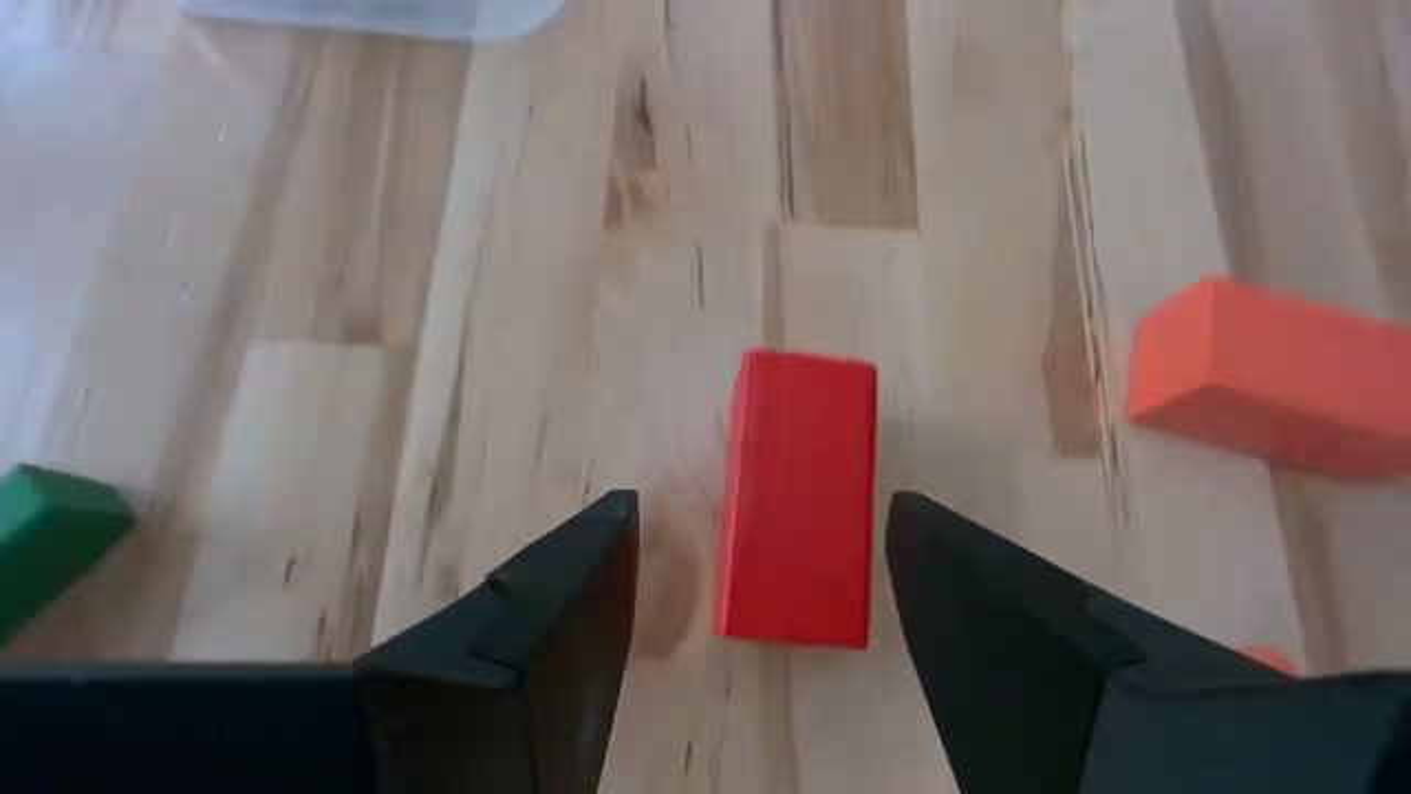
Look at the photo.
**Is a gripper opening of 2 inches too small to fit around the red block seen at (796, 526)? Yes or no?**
No.

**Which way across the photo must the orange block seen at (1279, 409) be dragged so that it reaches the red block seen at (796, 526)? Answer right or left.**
left

